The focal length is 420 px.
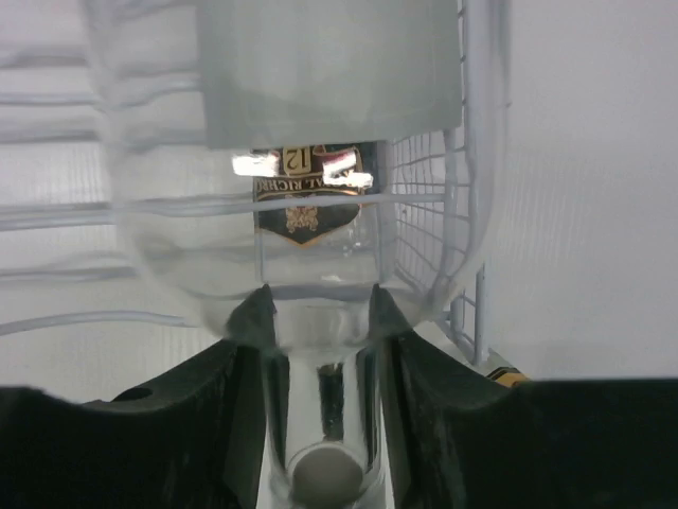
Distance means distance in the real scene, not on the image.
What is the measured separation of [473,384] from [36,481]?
0.213ft

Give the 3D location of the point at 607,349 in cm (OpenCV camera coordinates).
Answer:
(19.4, 6.7, 30.0)

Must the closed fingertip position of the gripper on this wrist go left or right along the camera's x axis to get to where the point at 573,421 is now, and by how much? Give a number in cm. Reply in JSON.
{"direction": "right", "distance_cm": 2.4}

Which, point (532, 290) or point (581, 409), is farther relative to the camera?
point (532, 290)

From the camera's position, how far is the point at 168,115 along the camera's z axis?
242 mm

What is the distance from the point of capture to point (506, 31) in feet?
0.840

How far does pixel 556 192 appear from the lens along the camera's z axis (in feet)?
0.911

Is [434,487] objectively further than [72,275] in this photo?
No

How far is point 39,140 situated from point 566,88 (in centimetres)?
32.4

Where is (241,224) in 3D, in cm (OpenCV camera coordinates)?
(-6.3, -2.0, 25.9)

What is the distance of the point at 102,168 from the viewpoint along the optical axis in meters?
0.243

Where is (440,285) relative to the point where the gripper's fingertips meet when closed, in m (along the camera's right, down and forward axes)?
(0.072, 0.000, 0.132)

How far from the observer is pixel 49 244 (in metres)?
0.248

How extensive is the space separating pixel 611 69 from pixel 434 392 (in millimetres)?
294

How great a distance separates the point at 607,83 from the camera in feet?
0.885

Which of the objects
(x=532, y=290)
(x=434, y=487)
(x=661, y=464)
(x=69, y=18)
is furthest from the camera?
(x=532, y=290)

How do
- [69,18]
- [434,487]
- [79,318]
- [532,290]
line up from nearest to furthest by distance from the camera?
[434,487] → [69,18] → [79,318] → [532,290]

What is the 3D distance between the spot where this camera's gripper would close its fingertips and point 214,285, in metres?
0.139

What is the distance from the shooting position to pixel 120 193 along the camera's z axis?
247 mm

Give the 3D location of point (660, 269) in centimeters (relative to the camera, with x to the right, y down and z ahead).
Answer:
(22.8, 0.9, 29.4)

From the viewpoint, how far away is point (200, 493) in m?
0.069

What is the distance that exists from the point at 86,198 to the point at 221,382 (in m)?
0.216

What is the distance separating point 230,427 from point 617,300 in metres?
0.305

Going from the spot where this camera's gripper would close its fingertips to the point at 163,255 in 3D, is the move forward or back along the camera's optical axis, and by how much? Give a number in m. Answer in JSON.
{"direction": "forward", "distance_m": 0.108}

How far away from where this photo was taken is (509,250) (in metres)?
0.281

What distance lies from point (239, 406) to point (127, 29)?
0.234 meters
